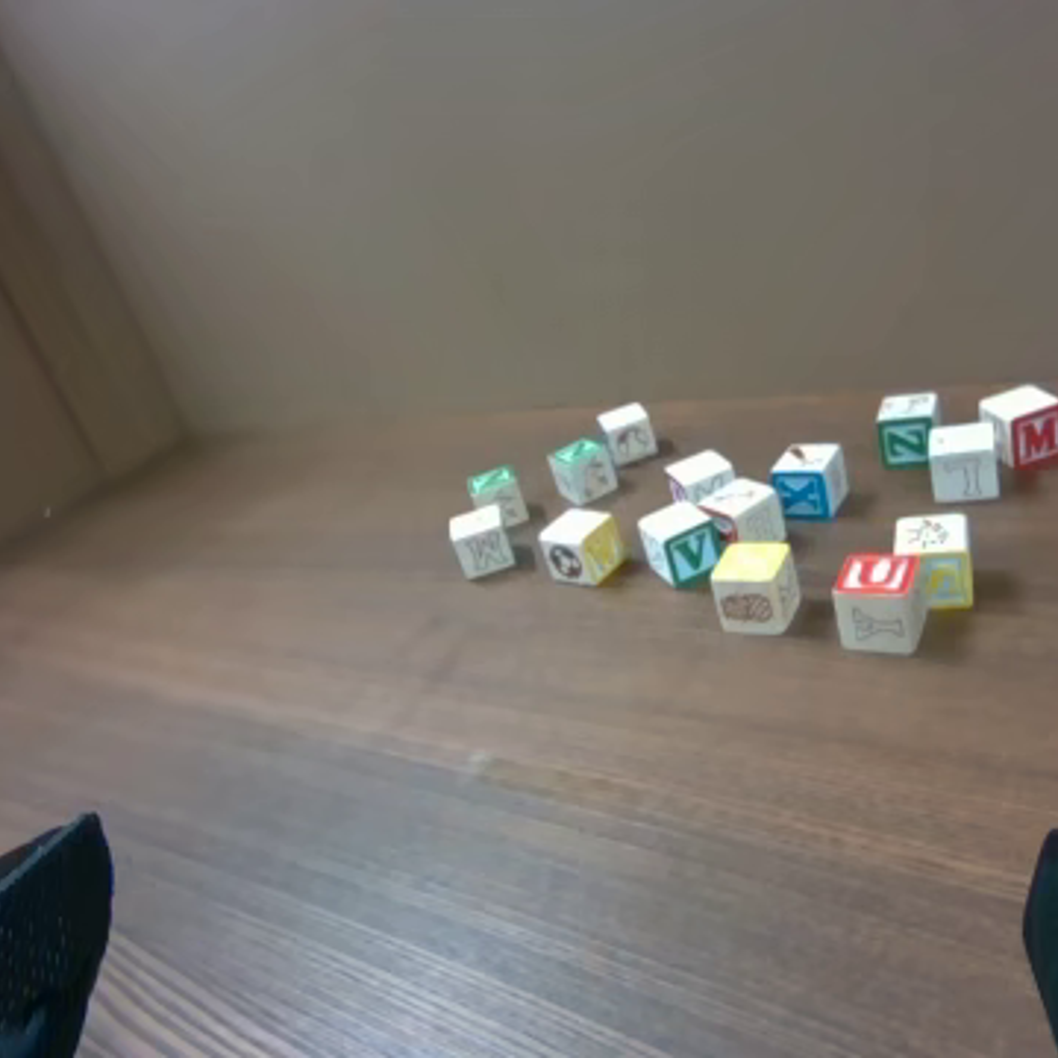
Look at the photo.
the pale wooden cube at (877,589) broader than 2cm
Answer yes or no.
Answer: Yes
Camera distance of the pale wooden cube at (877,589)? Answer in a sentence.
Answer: It's roughly 38.3cm from the lens.
